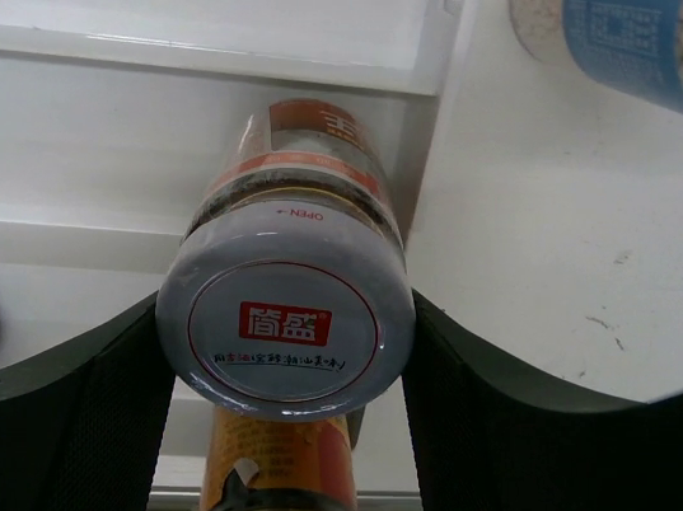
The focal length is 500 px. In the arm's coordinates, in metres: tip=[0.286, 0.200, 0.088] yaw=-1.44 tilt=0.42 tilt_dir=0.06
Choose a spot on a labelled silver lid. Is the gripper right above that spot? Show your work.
Labelled silver lid: at (284, 306)
Spot straight below the gripper: (290, 296)
Gap right in the picture ≈ 0.000 m
Gap up in the picture ≈ 0.022 m
Picture right, in the arm's axes = (cos(yaw), sin(yaw)) = (cos(-1.44), sin(-1.44)) = (0.130, -0.991)
Picture up, in the arm's axes = (-sin(yaw), cos(yaw)) = (0.991, 0.130)
Move = gap right * picture right + gap up * picture up = 0.000 * (0.130, -0.991) + 0.022 * (0.991, 0.130) = (0.022, 0.003) m
Target = tip + move = (0.286, 0.200) + (0.022, 0.003) = (0.308, 0.203) m
Length of the move = sqrt(0.022^2 + 0.003^2) = 0.022 m
Lined up (within 0.02 m)? 0.022 >= 0.02, so no
